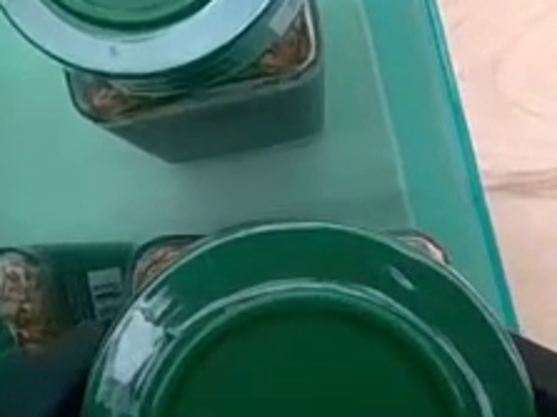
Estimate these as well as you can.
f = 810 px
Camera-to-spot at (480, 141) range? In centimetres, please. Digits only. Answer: 20.8
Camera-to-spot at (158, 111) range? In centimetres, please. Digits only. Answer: 12.7
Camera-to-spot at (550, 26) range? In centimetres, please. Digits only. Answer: 20.8
